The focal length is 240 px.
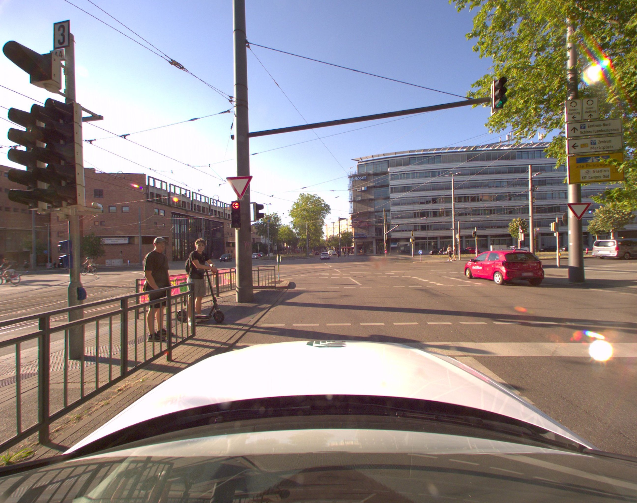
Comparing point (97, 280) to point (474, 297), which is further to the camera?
point (97, 280)

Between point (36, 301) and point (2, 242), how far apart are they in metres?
71.5

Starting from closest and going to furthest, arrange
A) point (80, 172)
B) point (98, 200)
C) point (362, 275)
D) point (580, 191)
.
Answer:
point (80, 172) → point (362, 275) → point (98, 200) → point (580, 191)

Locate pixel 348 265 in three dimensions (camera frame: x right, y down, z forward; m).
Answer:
(2.63, 1.62, 24.77)

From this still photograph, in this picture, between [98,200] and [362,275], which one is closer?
[362,275]

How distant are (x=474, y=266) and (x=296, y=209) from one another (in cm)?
6244

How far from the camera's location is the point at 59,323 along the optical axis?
5.93m

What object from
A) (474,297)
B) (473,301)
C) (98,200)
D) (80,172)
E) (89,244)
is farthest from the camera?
(98,200)

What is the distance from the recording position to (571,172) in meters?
10.1

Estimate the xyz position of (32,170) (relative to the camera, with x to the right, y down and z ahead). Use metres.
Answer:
(-4.14, -1.13, 3.40)

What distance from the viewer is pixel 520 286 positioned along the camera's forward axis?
9.48 meters

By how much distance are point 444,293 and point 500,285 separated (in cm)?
359

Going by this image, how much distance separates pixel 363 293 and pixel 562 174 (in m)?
10.3

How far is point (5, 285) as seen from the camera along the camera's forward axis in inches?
632

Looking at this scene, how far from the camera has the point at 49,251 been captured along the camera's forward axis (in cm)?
4602

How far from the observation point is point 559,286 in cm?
946

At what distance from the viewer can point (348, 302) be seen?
709 cm

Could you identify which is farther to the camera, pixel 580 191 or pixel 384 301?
pixel 580 191

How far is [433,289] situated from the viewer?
9.29 metres

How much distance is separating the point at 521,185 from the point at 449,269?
5754 centimetres

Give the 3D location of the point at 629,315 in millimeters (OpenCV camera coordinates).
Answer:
(6921, 1457, 5390)

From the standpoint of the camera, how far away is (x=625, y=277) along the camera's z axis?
10541mm

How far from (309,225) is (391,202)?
22736 mm
